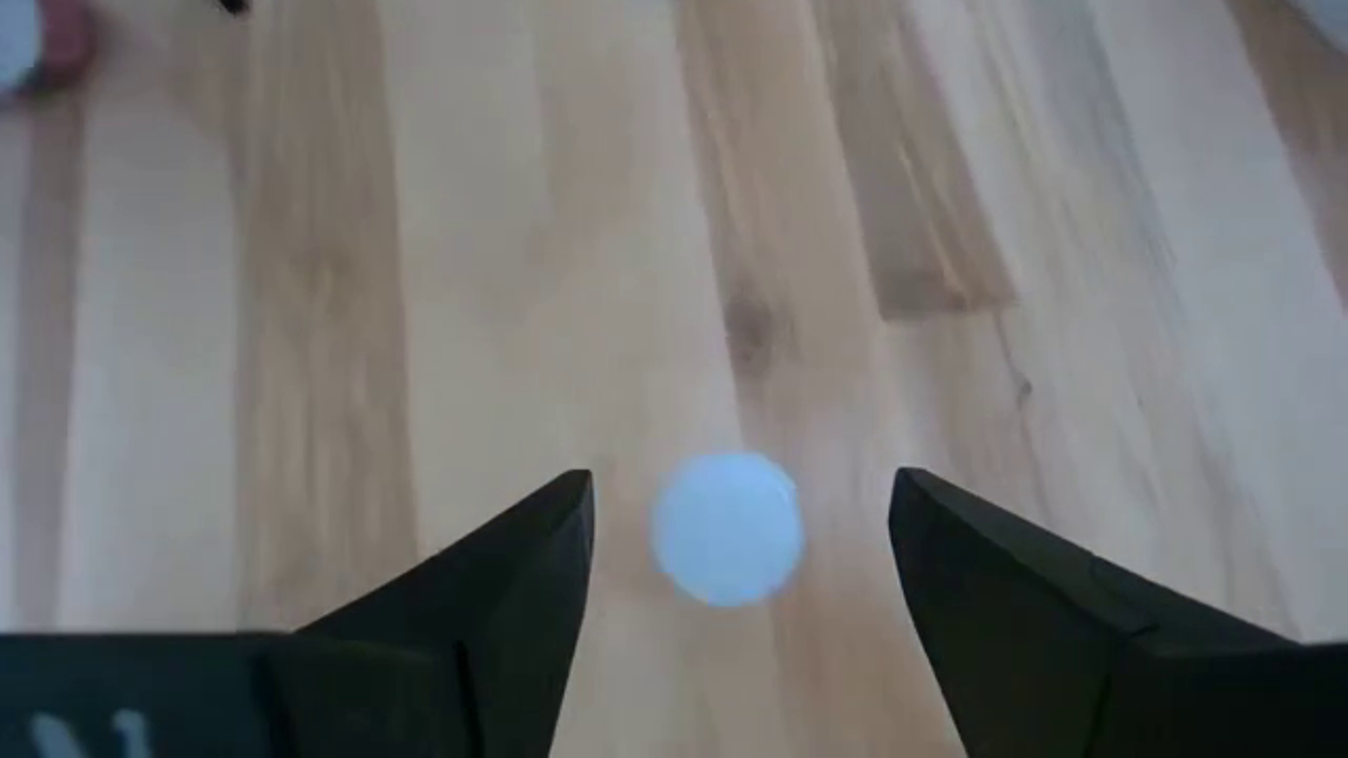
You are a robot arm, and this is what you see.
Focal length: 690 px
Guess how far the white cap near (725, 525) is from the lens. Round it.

12 centimeters.

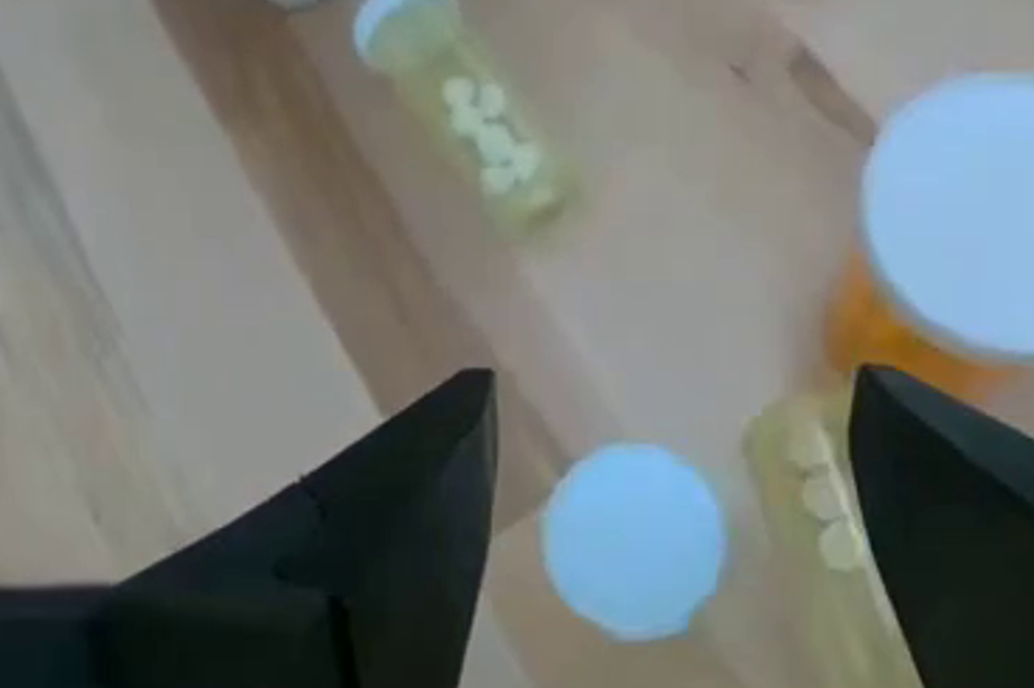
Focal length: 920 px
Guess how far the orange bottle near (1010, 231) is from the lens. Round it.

13 centimeters.

